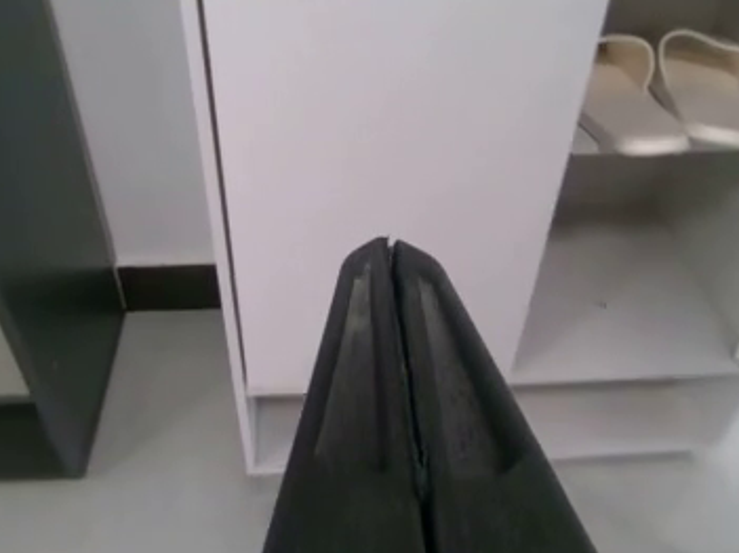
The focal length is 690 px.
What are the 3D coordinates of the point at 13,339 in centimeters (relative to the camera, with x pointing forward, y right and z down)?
(52.8, -28.2, 5.0)

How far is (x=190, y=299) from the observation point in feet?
2.736

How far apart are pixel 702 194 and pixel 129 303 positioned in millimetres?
649

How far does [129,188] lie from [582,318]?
493mm

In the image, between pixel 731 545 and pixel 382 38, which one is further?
pixel 731 545

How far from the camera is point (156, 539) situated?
0.616m

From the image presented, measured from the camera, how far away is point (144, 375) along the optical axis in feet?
2.465

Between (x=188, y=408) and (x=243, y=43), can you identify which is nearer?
(x=243, y=43)

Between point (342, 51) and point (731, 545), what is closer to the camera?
point (342, 51)

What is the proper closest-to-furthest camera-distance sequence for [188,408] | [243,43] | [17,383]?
[243,43] < [17,383] < [188,408]

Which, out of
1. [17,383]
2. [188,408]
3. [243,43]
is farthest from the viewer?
[188,408]

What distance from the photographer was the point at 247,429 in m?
0.606

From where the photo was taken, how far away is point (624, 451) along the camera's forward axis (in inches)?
27.26

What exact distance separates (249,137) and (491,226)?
18.3cm

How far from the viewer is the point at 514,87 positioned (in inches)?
16.98

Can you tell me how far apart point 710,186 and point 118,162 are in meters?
0.602

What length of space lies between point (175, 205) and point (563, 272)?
424 mm

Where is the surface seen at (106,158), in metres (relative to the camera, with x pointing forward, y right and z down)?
(0.718, -0.280, -0.125)

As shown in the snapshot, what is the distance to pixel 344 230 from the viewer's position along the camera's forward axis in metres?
0.485

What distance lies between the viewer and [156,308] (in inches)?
32.78

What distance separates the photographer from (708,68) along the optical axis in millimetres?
596

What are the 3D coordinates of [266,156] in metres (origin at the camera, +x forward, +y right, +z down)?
(0.441, -0.067, -0.077)

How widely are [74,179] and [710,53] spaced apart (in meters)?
0.588
